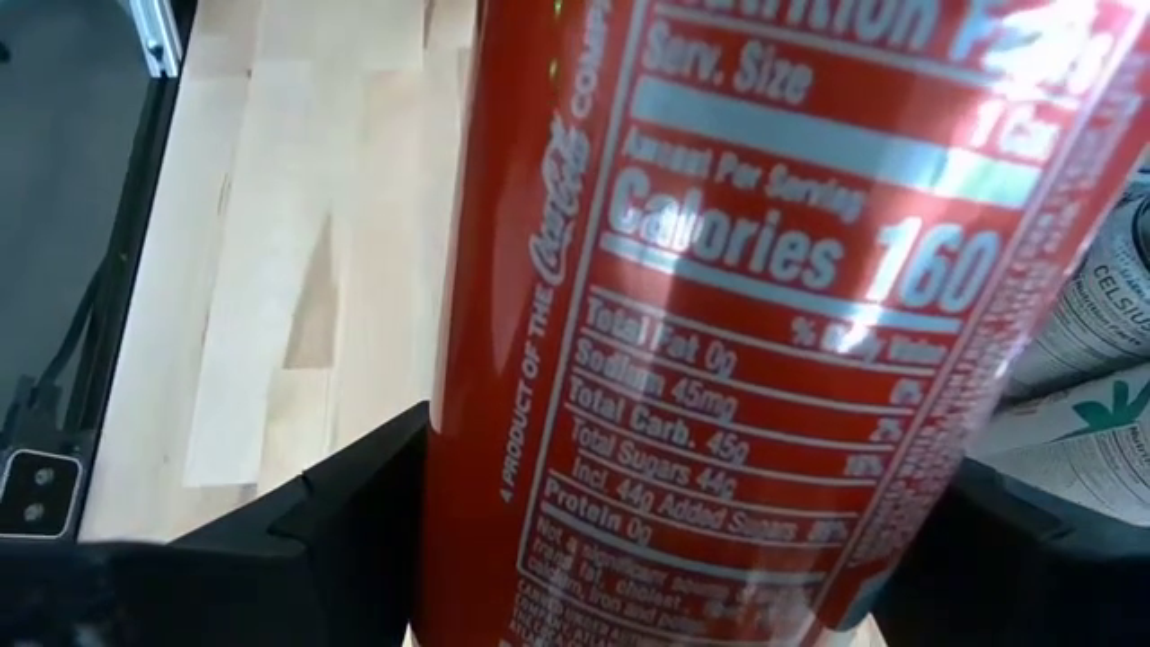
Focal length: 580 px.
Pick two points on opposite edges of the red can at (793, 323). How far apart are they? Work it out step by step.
Actual size ~ 6.3 cm
Edge pixels: (442, 323), (1035, 323)
Size in the image = 1035 - 442 = 593 px
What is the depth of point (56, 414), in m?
0.347
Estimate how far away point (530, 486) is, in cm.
6.3
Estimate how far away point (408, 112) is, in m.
0.459
